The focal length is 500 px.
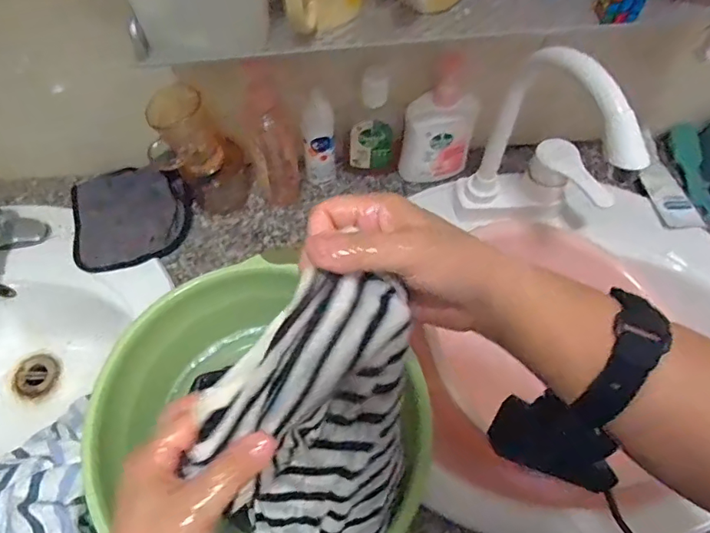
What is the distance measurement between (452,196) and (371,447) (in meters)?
0.437

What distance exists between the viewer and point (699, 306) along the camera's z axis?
659 mm

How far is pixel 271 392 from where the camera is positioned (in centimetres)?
27.8

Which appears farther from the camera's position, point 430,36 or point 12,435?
point 12,435

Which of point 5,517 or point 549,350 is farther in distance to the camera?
point 5,517

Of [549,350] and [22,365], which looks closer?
[549,350]

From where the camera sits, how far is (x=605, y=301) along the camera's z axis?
0.933 feet

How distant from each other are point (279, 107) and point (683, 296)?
55.4 cm

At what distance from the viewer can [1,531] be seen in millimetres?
427

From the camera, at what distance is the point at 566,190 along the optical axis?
688mm

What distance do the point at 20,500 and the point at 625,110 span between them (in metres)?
0.625

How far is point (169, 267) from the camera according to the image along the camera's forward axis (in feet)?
2.174

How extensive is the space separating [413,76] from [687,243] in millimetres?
408

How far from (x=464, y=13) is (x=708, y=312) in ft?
1.559

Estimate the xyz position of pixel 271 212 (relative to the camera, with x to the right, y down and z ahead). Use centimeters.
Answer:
(-12.1, -7.8, 70.5)

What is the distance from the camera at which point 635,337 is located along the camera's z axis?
272 millimetres

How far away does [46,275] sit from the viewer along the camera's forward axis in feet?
2.159

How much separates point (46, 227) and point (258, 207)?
30.5 cm

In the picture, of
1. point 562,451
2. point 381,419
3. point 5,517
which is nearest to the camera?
point 562,451

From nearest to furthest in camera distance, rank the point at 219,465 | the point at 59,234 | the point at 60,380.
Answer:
the point at 219,465
the point at 59,234
the point at 60,380

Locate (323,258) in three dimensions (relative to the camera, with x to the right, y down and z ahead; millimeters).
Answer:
(-17, -4, 257)

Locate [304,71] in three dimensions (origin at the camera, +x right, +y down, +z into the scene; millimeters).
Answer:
(-61, -230, 582)

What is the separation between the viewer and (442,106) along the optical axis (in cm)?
63.5
